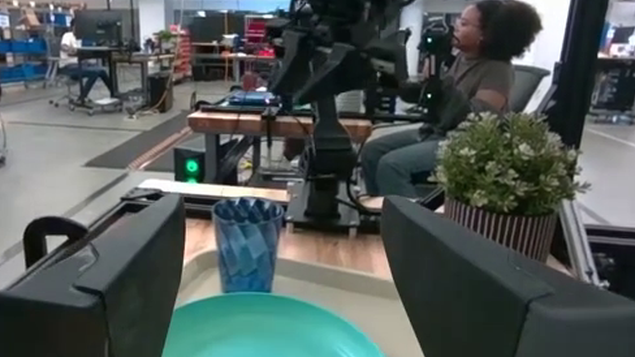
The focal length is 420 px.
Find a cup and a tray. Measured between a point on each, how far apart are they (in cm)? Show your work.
Cup: pixel (246, 216), depth: about 57.5 cm
Tray: pixel (355, 295), depth: about 56.2 cm
Difference in the image plane: about 17.9 cm
Depth difference = 57.5 - 56.2 = 1.3 cm
Distance = sqrt(difference in the image plane^2 + depth difference^2) = sqrt(17.9^2 + 1.3^2) = 17.9 cm
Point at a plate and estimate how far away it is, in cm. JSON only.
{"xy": [243, 332], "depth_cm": 43.5}
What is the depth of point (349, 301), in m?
0.549
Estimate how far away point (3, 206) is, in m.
2.840
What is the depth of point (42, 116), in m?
5.363
